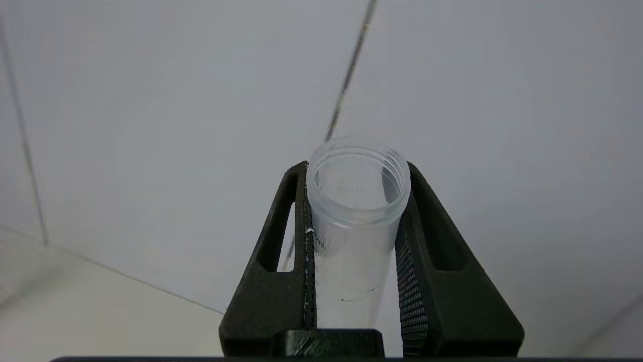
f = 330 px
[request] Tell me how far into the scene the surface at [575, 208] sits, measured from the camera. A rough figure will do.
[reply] 34 centimetres
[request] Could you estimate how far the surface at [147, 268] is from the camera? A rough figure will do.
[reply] 53 centimetres
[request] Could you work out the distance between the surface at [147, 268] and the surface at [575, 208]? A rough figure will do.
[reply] 59 centimetres
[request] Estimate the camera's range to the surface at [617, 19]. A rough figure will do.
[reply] 26 centimetres
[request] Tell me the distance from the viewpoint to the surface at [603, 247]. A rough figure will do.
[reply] 35 centimetres
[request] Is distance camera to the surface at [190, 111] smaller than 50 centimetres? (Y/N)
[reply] Y
